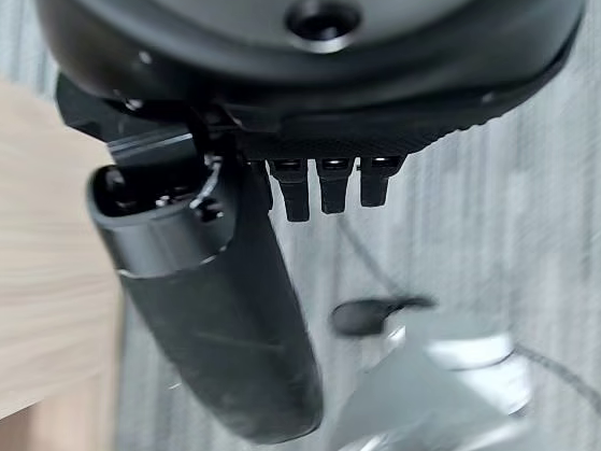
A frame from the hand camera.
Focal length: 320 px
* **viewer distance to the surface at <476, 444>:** 180 mm.
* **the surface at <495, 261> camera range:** 512 mm.
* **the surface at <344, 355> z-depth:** 524 mm.
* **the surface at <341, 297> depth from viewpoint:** 531 mm.
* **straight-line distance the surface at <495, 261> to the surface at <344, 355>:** 286 mm.
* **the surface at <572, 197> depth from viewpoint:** 508 mm.
